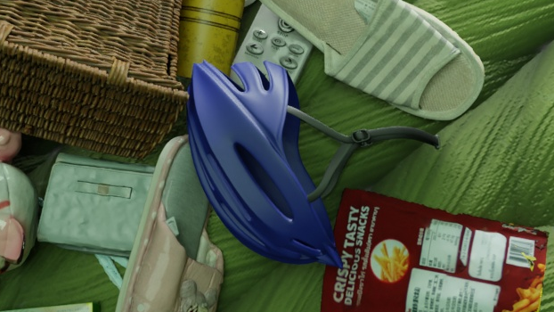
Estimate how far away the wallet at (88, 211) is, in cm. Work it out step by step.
Opposite edges: (43, 195), (142, 214)
True size ≈ 10.5 cm
Apparent size = √((142 - 43)² + (214 - 195)²) = 101 px
Focal length ≈ 820 px
Distance = focal length · true size / apparent size = 820 · 10.5 / 101 = 85.2 cm
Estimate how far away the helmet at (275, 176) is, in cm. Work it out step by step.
Opposite edges: (193, 67), (437, 146)
True size ≈ 25.1 cm
Apparent size = √((437 - 193)² + (146 - 67)²) = 256 px
Distance = focal length · true size / apparent size = 820 · 25.1 / 256 = 80.4 cm
